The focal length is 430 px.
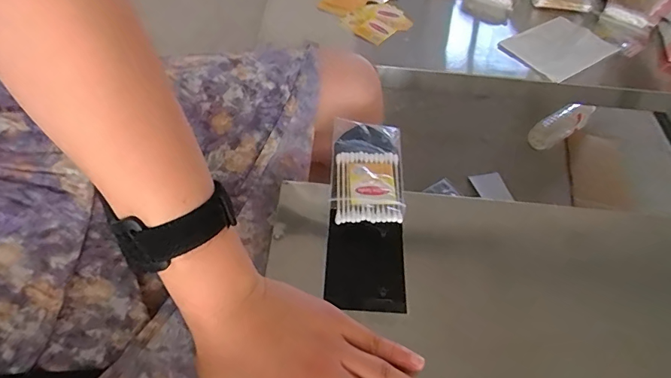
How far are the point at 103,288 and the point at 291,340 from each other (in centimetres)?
18.1

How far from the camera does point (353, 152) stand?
0.393m

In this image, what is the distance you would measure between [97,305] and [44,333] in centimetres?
4.1

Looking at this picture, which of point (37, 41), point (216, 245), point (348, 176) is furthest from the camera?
point (348, 176)

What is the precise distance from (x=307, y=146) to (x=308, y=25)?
0.234m

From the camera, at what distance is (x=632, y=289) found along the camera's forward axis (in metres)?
1.459

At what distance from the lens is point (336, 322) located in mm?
284

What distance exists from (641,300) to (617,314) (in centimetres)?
8.9

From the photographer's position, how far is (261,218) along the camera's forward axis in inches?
16.15

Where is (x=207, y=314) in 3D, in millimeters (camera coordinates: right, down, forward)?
(-78, 76, 262)

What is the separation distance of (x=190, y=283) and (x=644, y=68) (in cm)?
62.9

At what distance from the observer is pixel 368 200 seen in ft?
1.186

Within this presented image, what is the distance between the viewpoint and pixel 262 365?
255 mm

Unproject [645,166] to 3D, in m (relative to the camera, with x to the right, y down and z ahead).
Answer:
(0.817, -0.061, 1.142)

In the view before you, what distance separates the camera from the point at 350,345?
0.279 m

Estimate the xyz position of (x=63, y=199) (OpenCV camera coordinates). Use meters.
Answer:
(-0.191, 0.008, 0.304)

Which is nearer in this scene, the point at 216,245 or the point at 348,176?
the point at 216,245

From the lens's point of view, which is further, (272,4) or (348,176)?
(272,4)

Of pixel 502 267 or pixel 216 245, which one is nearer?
pixel 216 245

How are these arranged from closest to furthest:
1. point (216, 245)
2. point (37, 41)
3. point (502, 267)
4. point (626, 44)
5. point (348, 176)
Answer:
point (37, 41) → point (216, 245) → point (348, 176) → point (626, 44) → point (502, 267)

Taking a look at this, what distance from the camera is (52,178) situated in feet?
0.988

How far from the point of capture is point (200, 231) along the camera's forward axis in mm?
239

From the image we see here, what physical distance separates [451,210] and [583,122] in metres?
0.612
